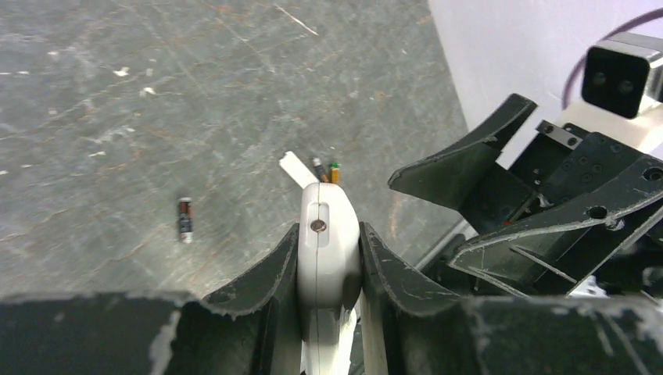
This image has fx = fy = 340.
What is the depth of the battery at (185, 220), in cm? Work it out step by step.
Physical size ~ 4.1 cm
Opposite edges: (185, 198), (185, 242)
Apparent size = 242 - 198 = 44 px
Distance from the camera = focal length * physical size / apparent size = 340 * 4.1 / 44 = 31.7 cm
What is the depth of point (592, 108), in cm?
23.3
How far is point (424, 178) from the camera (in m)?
0.244
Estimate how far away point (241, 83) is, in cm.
37.2
